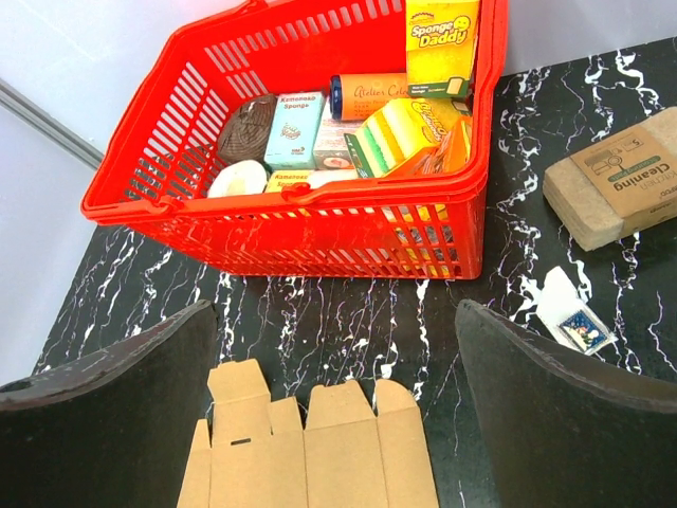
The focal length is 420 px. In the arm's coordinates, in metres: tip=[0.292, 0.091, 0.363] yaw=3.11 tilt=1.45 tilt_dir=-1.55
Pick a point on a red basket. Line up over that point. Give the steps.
Red basket: pixel (407, 228)
Where the gripper would land: (482, 443)
Error right in the picture: about -0.013 m
Error up in the picture: about 0.164 m
Picture right, in the arm's axes = (cos(yaw), sin(yaw)) = (cos(3.11), sin(3.11)) = (-1.000, 0.032)
Picture up, in the arm's axes = (-sin(yaw), cos(yaw)) = (-0.032, -1.000)
Move = error right * picture right + error up * picture up = -0.013 * (-1.000, 0.032) + 0.164 * (-0.032, -1.000) = (0.008, -0.164) m
Target = tip + move = (0.292, 0.091) + (0.008, -0.164) = (0.300, -0.073) m
Distance to move = sqrt(0.008^2 + (-0.164)^2) = 0.164 m
Lined up to begin with (within 0.02 m)? 0.164 >= 0.02, so no
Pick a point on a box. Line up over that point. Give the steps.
Box: pixel (353, 457)
Where the gripper would land: (482, 443)
Error right in the picture: about -0.139 m
Error up in the picture: about -0.005 m
Picture right, in the arm's axes = (cos(yaw), sin(yaw)) = (cos(3.11), sin(3.11)) = (-1.000, 0.032)
Picture up, in the arm's axes = (-sin(yaw), cos(yaw)) = (-0.032, -1.000)
Move = error right * picture right + error up * picture up = -0.139 * (-1.000, 0.032) + (-0.005) * (-0.032, -1.000) = (0.139, 0.001) m
Target = tip + move = (0.292, 0.091) + (0.139, 0.001) = (0.431, 0.092) m
Distance to move = sqrt(0.139^2 + 0.001^2) = 0.139 m
Lined up to begin with (within 0.02 m)? 0.139 >= 0.02, so no
